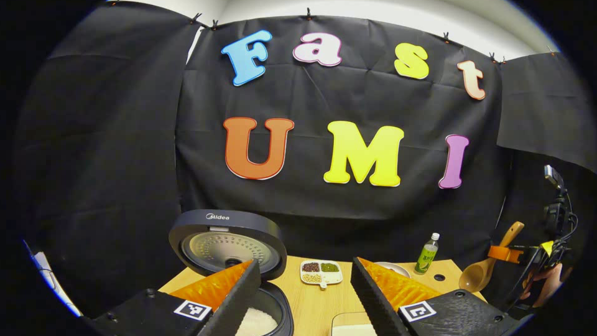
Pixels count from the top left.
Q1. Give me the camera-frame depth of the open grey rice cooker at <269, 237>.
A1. Approximately 11.3in.

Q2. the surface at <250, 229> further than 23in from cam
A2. No.

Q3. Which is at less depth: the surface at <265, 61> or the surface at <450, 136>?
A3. The surface at <450, 136>.

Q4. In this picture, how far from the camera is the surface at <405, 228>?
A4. Approximately 30.1in.

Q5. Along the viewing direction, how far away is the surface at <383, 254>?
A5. Approximately 30.9in.

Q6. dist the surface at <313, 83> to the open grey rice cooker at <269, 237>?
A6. Approximately 29.6in.

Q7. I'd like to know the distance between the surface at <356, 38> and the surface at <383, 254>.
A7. Approximately 46.6in.

